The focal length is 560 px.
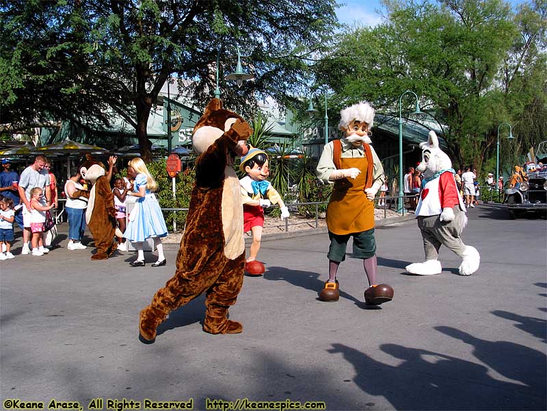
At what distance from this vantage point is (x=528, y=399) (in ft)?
11.5

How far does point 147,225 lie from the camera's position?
890cm

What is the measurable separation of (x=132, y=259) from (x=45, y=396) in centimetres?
655

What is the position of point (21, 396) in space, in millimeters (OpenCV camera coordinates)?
(-1653, 1253, 3664)

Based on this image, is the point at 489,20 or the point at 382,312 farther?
the point at 489,20

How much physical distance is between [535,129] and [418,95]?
454 inches

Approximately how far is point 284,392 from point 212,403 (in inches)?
18.6

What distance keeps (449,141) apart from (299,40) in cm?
1576

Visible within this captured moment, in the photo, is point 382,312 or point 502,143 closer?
point 382,312

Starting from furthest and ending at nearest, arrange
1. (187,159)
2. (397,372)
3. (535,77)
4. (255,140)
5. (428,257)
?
(535,77) → (187,159) → (255,140) → (428,257) → (397,372)

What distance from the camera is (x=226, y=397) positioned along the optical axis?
3.57 metres

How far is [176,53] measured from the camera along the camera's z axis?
16.3 m

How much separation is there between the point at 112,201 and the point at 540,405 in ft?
28.1

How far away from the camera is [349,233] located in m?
6.12

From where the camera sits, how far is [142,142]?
19.5 meters

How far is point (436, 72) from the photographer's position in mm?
30391

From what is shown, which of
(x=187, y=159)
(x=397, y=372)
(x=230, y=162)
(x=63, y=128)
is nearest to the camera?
(x=397, y=372)

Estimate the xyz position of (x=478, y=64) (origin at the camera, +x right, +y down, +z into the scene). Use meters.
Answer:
(11.27, -7.73, 30.73)

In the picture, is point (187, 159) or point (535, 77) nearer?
point (187, 159)

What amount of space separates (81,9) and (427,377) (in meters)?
15.0

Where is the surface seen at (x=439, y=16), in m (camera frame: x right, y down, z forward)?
(9.16, -10.41, 30.88)

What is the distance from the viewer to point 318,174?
609cm

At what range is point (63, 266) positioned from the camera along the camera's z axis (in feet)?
31.4
